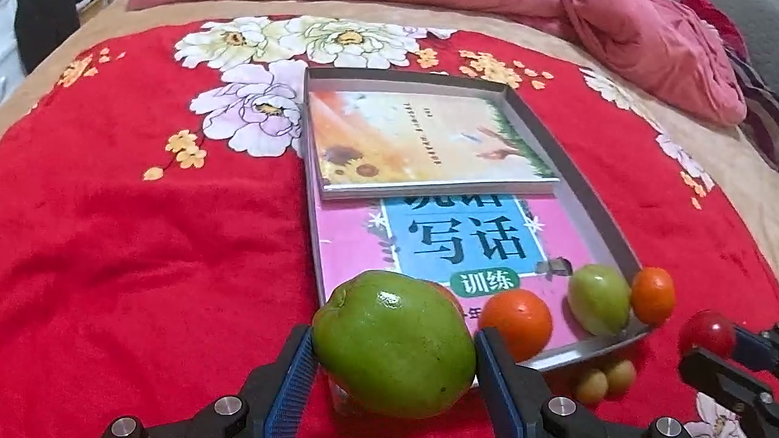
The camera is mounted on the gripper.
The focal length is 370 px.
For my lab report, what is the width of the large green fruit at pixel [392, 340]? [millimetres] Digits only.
48
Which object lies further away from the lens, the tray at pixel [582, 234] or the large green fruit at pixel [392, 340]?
tray
